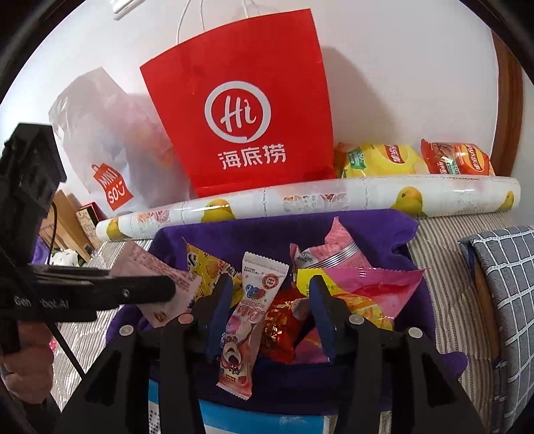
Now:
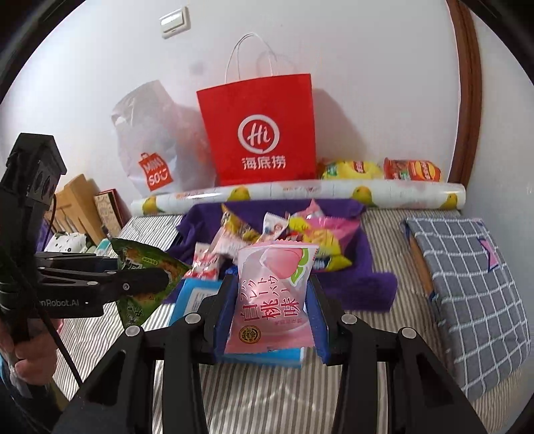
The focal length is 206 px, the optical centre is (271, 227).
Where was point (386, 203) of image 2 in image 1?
[439, 211]
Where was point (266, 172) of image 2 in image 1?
[256, 171]
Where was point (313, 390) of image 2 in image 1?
out of view
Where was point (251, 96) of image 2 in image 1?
[217, 54]
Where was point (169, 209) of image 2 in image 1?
[133, 234]
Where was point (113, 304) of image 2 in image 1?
[84, 365]
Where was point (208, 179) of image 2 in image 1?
[179, 187]
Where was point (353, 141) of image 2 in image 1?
[379, 116]
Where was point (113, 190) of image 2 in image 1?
[93, 204]
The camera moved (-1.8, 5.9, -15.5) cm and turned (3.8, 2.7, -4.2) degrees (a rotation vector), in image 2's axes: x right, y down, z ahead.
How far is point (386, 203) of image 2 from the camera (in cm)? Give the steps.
Match in image 1: (439, 211)
Lens distortion: too large to triangulate
Depth: about 38.2 cm
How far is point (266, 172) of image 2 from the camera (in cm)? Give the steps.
Match in image 1: (256, 171)
Lens distortion: small
With the camera's turn undone = (256, 171) rotated by (-3.8, -2.7, 4.2) degrees = (250, 184)
Parallax in x = 250 - 266 = -16 px
Pixels from centre = 250 - 271 = -21 px
Depth = (focal length * move right - pixels from centre * move ahead) / parallax = (206 * (-1.8) - (-21) * (-15.5)) / (-16) = (-370.8 - 325.5) / (-16) = -696.3 / (-16) = 43.5 cm
